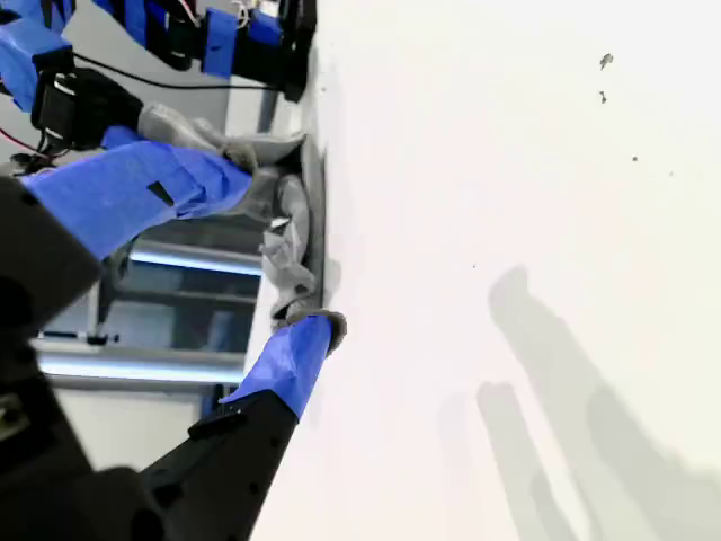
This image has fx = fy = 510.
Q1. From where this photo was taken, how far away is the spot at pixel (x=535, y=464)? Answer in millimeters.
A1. 135 millimeters

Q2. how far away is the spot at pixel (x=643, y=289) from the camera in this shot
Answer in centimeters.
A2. 11.0 centimeters

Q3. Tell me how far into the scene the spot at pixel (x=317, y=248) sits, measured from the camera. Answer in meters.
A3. 0.372 meters

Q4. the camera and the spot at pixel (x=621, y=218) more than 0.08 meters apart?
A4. Yes

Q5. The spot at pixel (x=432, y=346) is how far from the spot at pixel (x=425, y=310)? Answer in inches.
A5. 0.6 inches

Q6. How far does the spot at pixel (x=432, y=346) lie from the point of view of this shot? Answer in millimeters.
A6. 198 millimeters

